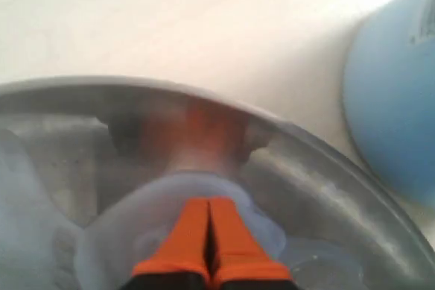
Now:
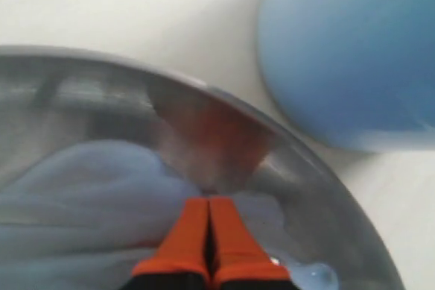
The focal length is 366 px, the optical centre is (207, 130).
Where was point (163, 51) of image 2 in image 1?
[258, 92]
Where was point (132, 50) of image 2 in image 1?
[230, 88]
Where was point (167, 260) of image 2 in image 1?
on the gripper
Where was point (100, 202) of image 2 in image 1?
hidden
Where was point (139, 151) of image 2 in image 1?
[229, 184]
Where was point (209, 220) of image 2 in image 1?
on the gripper
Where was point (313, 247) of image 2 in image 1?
out of view
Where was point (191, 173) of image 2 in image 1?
[274, 210]
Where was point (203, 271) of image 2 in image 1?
on the gripper
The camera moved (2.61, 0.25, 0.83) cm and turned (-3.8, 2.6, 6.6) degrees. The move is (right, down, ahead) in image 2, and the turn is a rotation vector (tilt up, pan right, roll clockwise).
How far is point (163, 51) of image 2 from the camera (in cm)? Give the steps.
Same point in image 1: (258, 92)
Lens distortion: small
With the camera's turn undone = (258, 92) rotated by (3.8, -2.6, -6.6) degrees = (235, 63)
Shift in x = 235 − 163 = 72 px
Pixels from centre = 235 − 207 = 28 px
Depth = (focal length × move right − pixels from centre × move ahead) / shift = (366 × 2.61 − 28 × 0.83) / 72 = (955.26 − 23.24) / 72 = 932.02 / 72 = 12.9 cm
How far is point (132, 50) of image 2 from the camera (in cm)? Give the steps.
Same point in image 1: (230, 88)
Lens distortion: small
With the camera's turn undone = (230, 88) rotated by (3.8, -2.6, -6.6) degrees = (207, 62)
Shift in x = 207 − 132 = 75 px
Pixels from centre = 207 − 207 = 0 px
Depth = (focal length × move right − pixels from centre × move ahead) / shift = (366 × 2.61 − 0 × 0.83) / 75 = (955.26 − 0) / 75 = 955.26 / 75 = 12.7 cm
